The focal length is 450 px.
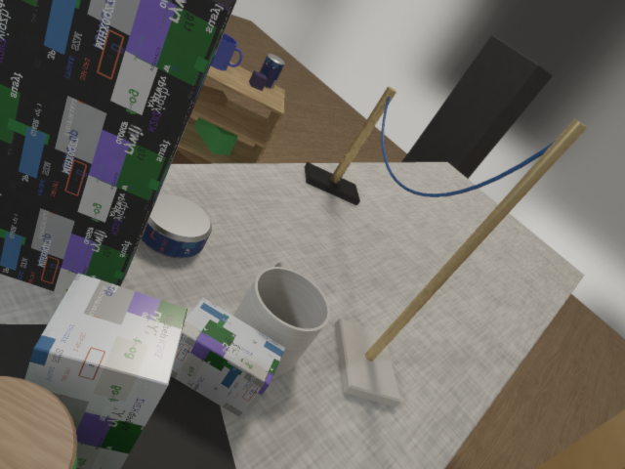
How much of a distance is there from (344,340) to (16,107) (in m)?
0.404

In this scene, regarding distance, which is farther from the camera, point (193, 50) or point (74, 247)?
point (74, 247)

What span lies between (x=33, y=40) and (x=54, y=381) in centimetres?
21.8

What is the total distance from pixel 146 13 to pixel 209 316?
0.251m

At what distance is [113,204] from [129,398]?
0.165 meters

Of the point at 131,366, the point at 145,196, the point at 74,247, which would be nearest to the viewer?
the point at 131,366

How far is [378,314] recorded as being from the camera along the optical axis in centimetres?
65.8

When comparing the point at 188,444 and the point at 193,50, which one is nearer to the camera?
the point at 193,50

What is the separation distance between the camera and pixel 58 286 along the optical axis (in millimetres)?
419

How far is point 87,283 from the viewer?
0.964 feet

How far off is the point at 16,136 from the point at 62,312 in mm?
153

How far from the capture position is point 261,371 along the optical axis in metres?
0.397

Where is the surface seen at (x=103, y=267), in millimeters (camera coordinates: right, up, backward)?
(-188, -29, -407)

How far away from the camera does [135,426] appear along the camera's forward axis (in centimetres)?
29.1

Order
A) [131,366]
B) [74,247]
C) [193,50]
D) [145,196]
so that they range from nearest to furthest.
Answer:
[131,366] → [193,50] → [145,196] → [74,247]

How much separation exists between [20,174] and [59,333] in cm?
16.3

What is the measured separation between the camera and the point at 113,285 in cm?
30.3

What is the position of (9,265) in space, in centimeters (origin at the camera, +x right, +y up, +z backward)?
(-27.0, -2.7, -40.3)

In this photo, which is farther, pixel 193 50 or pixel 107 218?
pixel 107 218

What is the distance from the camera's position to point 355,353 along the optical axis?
1.789 ft

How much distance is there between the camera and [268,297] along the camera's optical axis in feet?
1.705

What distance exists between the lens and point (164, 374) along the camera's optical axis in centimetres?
27.2

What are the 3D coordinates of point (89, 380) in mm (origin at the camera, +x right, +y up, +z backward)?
(-129, -85, -263)
